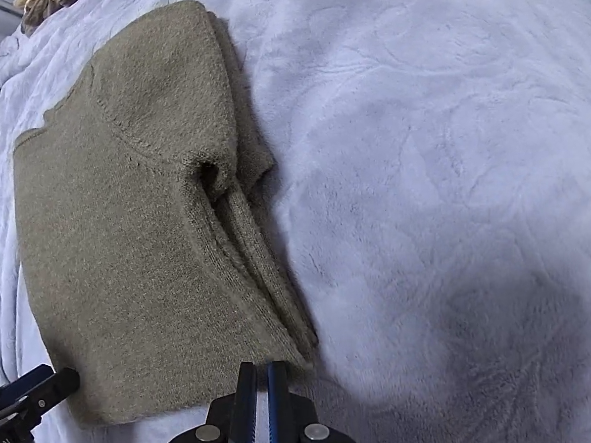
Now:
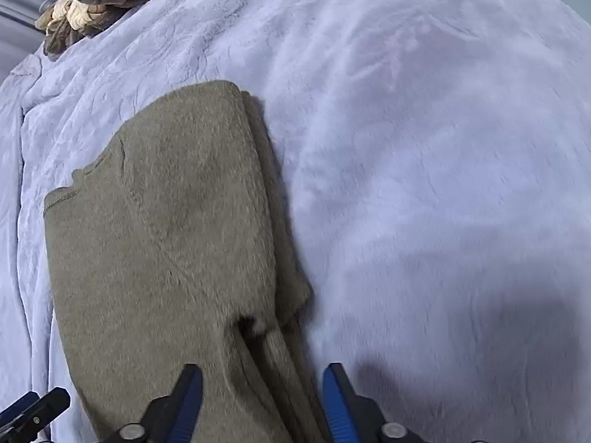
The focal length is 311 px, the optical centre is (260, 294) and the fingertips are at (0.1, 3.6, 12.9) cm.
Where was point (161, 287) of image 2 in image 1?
[120, 175]
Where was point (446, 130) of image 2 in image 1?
[398, 9]
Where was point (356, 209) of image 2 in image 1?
[315, 79]
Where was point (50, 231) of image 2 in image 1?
[18, 164]
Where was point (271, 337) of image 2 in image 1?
[233, 198]
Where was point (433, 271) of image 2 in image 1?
[399, 116]
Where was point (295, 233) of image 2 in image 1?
[256, 109]
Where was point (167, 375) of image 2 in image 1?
[124, 265]
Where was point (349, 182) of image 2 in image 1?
[306, 57]
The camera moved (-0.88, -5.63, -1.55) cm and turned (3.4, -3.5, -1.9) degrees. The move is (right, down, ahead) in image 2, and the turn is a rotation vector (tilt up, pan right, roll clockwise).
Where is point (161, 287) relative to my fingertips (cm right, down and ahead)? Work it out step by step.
Match in image 1: (120, 175)
Lens distortion: too large to triangulate
Depth by eye ≈ 17.9 cm
Right of the camera ≈ -5.9 cm
Down from the camera ≈ -0.4 cm
From the fingertips = (right, down, depth) - fingertips = (-5.9, -0.4, 17.9) - (0.1, 3.6, 12.9) = (-6.0, -4.0, 5.0) cm
Would the fingertips close on that exact spot? no
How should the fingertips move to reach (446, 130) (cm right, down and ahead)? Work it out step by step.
Match in image 1: (398, 9)
Lens distortion: too large to triangulate
Depth by eye ≈ 11.1 cm
Right of the camera ≈ 8.7 cm
Down from the camera ≈ -7.7 cm
From the fingertips = (right, down, depth) - fingertips = (8.7, -7.7, 11.1) - (0.1, 3.6, 12.9) = (8.6, -11.3, -1.8) cm
Would the fingertips close on that exact spot? no
